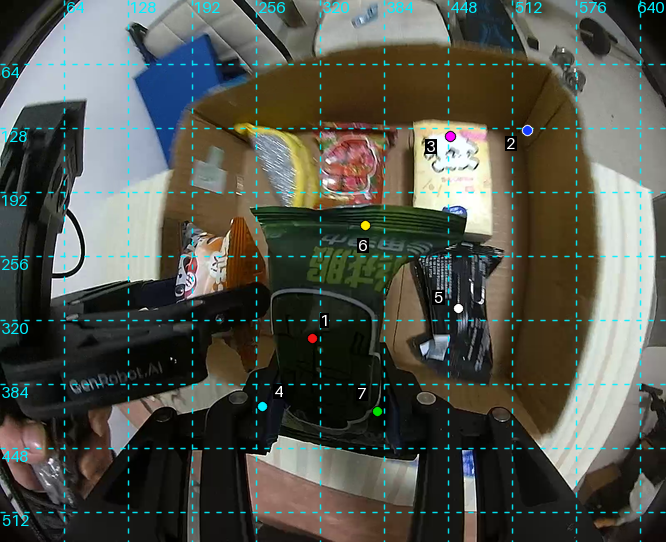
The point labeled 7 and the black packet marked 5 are 15 cm apart.
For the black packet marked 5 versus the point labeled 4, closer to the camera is the point labeled 4.
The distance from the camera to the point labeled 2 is 14 cm.
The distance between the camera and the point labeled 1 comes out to 8 cm.
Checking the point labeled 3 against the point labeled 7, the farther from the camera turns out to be the point labeled 3.
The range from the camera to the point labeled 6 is 7 cm.
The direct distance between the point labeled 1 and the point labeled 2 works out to 23 cm.
